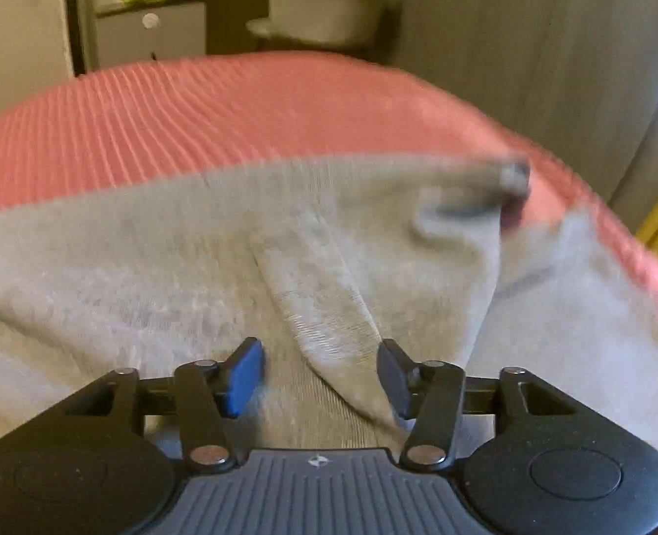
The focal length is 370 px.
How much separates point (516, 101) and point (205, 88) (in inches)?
40.86

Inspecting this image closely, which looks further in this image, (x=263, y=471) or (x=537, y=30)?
(x=537, y=30)

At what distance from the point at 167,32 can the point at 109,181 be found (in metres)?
1.297

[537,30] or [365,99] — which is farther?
[537,30]

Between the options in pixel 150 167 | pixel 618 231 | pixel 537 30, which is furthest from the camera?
pixel 537 30

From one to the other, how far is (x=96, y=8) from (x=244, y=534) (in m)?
1.946

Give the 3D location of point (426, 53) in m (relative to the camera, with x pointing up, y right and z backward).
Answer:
(0.882, 0.407, -1.287)

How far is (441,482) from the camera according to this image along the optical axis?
5.0 centimetres

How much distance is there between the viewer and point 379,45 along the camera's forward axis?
147.6cm

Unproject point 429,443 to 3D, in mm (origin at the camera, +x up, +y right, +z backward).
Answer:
(-33, 19, -61)

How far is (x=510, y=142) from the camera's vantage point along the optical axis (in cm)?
45.4

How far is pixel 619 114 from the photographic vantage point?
706mm

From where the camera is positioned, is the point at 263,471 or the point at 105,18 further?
the point at 105,18

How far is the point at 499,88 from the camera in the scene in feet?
3.469

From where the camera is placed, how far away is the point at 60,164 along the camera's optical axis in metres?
0.283

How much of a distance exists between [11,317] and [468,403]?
0.615ft

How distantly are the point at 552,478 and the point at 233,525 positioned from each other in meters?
0.052

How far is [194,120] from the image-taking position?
0.360 meters

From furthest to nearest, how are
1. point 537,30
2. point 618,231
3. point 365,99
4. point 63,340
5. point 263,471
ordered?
point 537,30
point 365,99
point 618,231
point 63,340
point 263,471

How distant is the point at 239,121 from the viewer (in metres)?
0.366

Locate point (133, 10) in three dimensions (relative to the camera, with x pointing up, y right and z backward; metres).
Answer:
(0.997, -0.754, -1.004)

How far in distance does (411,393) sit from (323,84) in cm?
48.1

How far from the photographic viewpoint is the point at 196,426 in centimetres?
6.5
